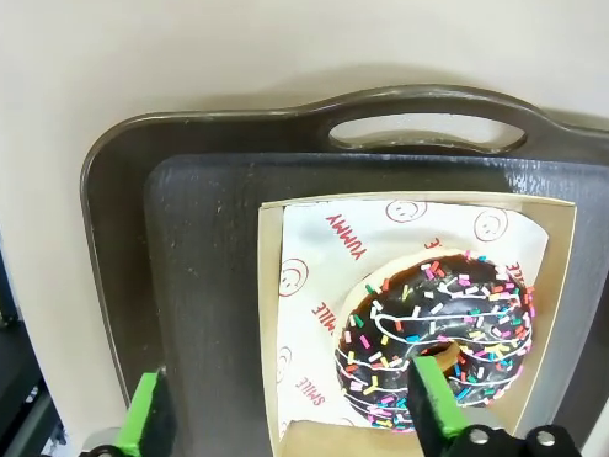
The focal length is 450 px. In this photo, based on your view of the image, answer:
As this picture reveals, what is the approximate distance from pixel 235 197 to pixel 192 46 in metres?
0.069

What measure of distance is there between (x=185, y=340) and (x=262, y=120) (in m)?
0.125

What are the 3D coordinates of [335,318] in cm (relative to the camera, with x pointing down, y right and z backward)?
(4.3, 1.5, -21.1)

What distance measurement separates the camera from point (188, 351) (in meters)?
0.225

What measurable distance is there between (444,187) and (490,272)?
0.046 m

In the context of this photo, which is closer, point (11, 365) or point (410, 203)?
point (410, 203)

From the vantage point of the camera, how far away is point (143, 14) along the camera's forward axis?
168mm

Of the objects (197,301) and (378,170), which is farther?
(197,301)

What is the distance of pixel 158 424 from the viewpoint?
0.366 feet

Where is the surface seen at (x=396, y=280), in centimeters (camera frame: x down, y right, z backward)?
(2.1, 3.7, -17.5)

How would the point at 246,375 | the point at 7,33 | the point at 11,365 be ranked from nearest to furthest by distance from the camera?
the point at 7,33 < the point at 246,375 < the point at 11,365

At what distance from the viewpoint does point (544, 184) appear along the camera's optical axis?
197 millimetres

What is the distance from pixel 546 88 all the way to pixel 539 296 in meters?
0.098

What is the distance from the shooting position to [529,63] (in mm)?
179

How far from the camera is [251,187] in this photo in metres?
0.194

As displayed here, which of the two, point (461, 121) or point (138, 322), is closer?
point (461, 121)

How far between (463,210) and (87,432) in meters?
0.265

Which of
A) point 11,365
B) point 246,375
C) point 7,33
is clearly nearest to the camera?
point 7,33

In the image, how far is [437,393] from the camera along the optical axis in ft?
0.372

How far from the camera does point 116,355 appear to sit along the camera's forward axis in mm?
195

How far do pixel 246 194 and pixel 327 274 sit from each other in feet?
0.168

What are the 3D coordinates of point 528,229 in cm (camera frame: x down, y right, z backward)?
(0.0, 9.8, -17.8)

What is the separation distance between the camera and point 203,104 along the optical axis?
7.21 inches
